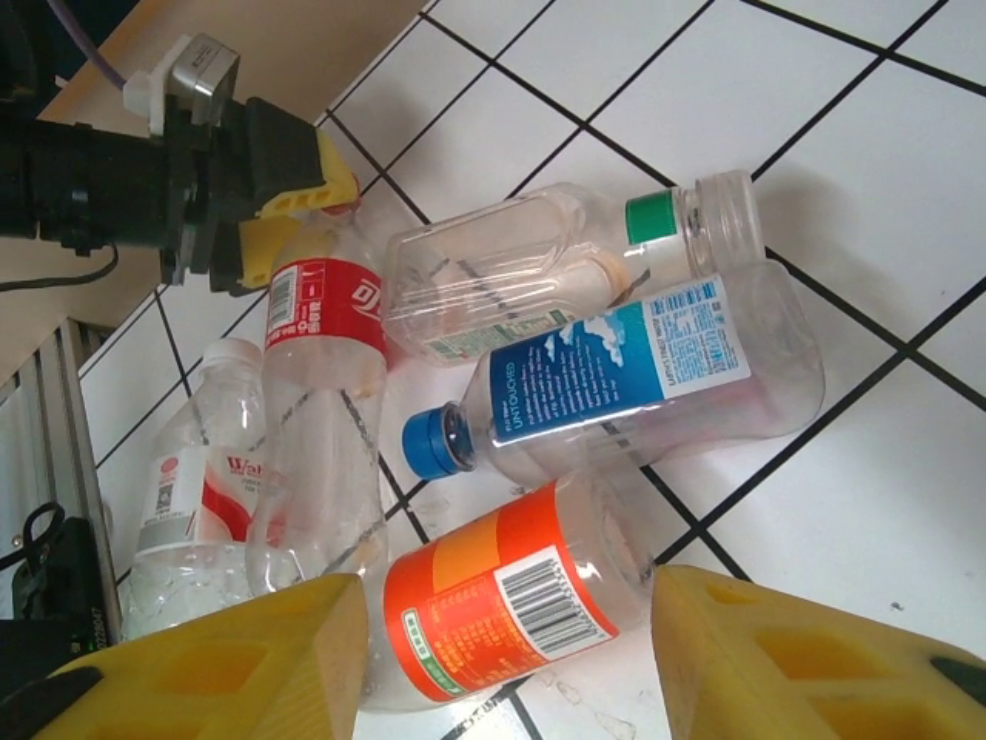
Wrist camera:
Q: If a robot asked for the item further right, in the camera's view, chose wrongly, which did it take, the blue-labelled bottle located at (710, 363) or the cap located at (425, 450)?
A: the cap
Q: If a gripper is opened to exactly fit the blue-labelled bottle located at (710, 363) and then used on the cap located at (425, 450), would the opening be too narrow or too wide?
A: too wide
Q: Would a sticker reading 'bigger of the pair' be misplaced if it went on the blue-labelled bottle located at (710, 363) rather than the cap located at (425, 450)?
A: no
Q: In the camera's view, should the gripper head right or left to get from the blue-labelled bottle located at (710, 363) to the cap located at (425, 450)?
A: left
